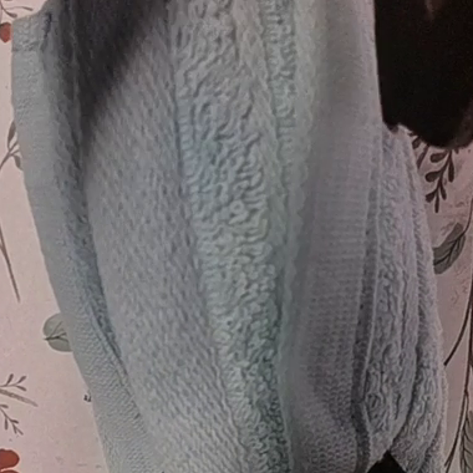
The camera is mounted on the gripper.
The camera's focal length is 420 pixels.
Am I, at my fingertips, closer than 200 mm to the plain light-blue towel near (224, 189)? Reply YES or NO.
YES.
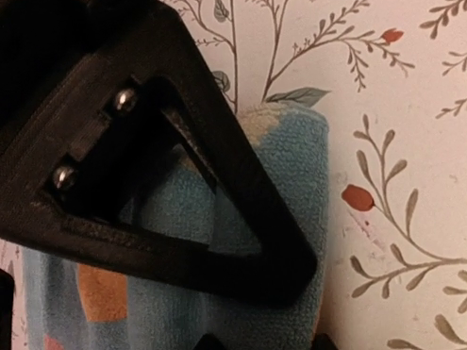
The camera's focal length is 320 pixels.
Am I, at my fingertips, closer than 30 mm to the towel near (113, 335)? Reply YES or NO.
NO.
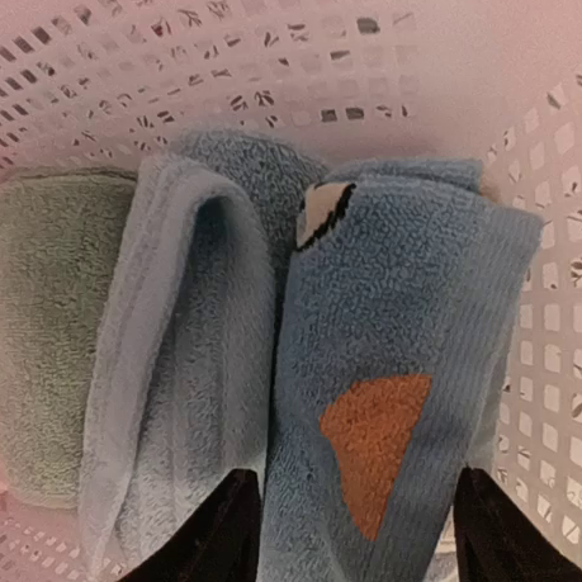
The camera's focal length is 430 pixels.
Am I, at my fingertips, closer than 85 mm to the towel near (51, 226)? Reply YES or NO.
NO.
